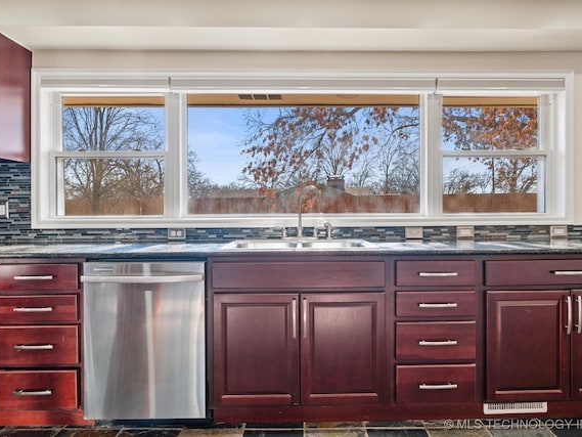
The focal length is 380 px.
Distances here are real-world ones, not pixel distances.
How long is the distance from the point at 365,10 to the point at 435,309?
1.73 metres

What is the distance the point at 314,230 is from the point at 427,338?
0.97 meters

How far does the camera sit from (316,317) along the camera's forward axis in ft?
6.52

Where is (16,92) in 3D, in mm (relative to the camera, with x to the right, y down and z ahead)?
(-1711, -786, 2433)

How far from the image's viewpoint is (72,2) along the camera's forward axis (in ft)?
7.34

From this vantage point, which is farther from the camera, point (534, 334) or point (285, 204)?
point (285, 204)

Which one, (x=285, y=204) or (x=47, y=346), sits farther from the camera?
(x=285, y=204)

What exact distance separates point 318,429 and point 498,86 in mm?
2384

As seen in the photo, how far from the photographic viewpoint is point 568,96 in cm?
248

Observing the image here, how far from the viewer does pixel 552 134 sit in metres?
2.58

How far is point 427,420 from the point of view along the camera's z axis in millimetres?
2021

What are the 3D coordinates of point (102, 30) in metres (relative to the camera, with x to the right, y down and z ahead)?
(-1.10, -1.10, 2.26)

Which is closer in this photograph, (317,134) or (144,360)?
(144,360)

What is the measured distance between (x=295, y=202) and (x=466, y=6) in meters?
1.58

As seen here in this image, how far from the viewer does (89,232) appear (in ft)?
8.45

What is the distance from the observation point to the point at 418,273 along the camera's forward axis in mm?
1995

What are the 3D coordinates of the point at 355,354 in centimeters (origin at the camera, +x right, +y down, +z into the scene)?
(34, 71, 198)

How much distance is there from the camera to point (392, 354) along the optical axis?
6.51ft

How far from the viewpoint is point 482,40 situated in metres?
2.31

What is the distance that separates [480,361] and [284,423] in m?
1.09

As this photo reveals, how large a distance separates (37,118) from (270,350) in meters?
2.14
